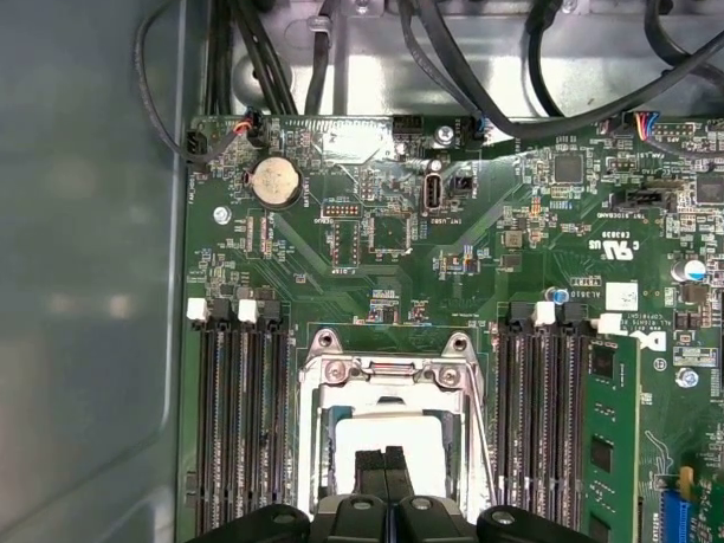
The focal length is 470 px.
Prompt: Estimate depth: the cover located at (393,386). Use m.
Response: 0.189 metres

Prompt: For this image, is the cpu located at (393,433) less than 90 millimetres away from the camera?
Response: No

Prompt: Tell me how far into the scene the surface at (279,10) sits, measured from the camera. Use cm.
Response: 22.3 centimetres

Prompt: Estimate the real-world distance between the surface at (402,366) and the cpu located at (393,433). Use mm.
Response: 27 millimetres

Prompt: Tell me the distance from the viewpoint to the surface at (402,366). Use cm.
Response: 19.0 centimetres

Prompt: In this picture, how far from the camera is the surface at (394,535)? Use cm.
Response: 10.7 centimetres

